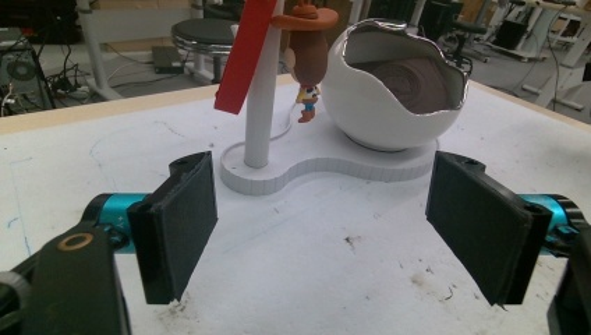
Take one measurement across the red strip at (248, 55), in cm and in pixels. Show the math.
Real size ≈ 1.6 cm
Endpoints: (231, 50), (258, 58)
Size in pixels = √((258 − 231)² + (58 − 50)²) = 28 px
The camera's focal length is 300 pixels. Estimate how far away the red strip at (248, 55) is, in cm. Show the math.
Distance = focal length × real size ÷ size in pixels = 300 × 1.6 ÷ 28 = 17.1 cm
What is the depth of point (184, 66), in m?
2.031
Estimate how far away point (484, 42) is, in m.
3.669
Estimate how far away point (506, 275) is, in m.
0.072
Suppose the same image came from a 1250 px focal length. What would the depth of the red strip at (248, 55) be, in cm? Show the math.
Distance = focal length × real size ÷ size in pixels = 1250 × 1.6 ÷ 28 = 71.4 cm
